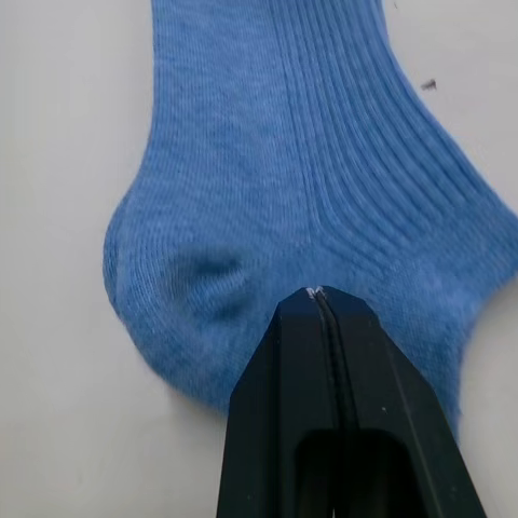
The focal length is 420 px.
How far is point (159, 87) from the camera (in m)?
0.128
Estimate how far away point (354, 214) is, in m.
0.110
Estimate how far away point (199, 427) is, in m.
0.096
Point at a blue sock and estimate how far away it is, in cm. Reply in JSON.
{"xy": [297, 169], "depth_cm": 11.7}
